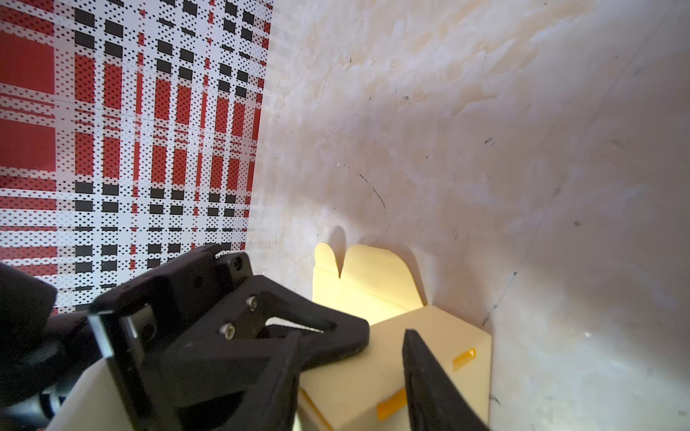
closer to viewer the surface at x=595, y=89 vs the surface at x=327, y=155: The surface at x=595, y=89.
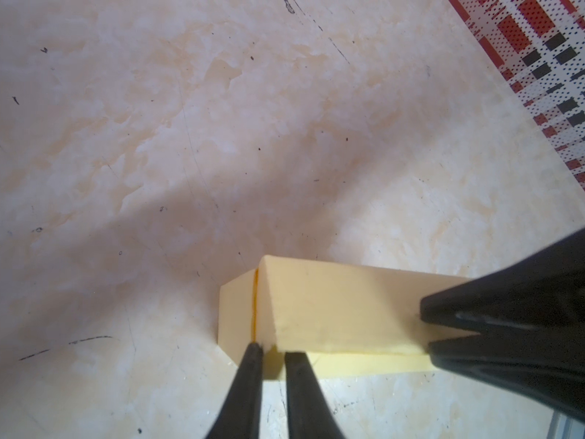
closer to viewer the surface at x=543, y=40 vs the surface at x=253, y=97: The surface at x=253, y=97.
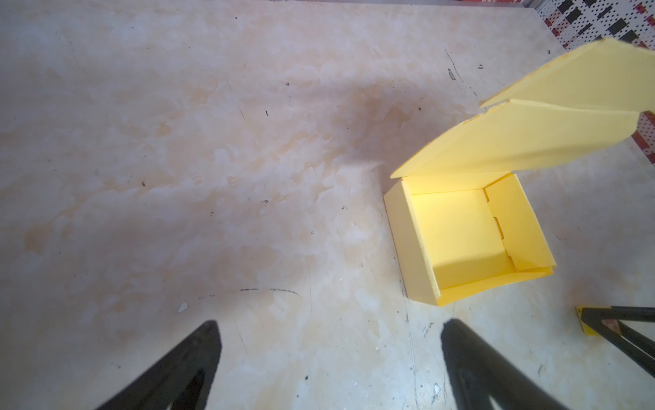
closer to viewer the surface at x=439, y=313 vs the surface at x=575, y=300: The surface at x=439, y=313.
